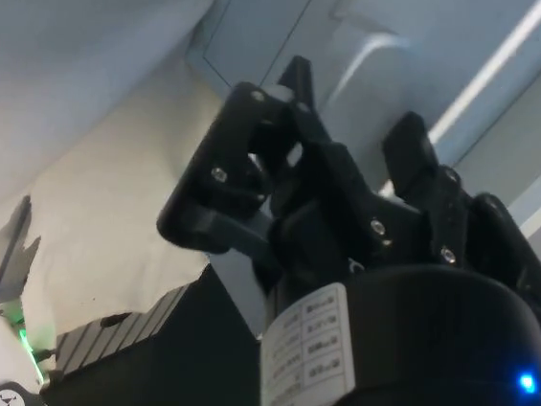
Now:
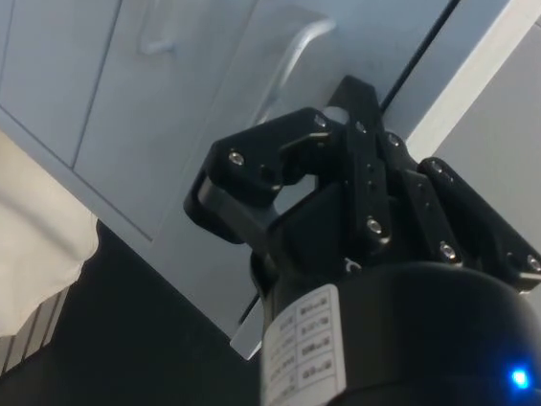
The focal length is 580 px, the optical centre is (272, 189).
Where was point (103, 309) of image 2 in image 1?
[207, 314]
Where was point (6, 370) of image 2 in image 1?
[119, 348]
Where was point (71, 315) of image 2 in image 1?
[181, 312]
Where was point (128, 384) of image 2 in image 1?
[217, 386]
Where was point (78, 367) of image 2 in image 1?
[177, 361]
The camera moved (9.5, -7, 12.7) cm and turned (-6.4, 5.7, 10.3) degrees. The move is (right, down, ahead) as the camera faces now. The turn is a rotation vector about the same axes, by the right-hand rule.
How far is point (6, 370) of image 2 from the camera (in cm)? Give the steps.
Same point in image 1: (119, 348)
Lens distortion: small
Without the rotation = (119, 348) rotated by (6.4, -5.7, -10.3) degrees = (86, 314)
Disparity in x = 86 - 6 = 80 px
Pixels from centre = 86 - 272 = -186 px
Depth = (focal length * move right - pixels from centre * move ahead) / disparity = (580 * 9.5 - (-186) * 12.7) / 80 = (5510 - (-2362.2)) / 80 = 7872.2 / 80 = 98.4 cm
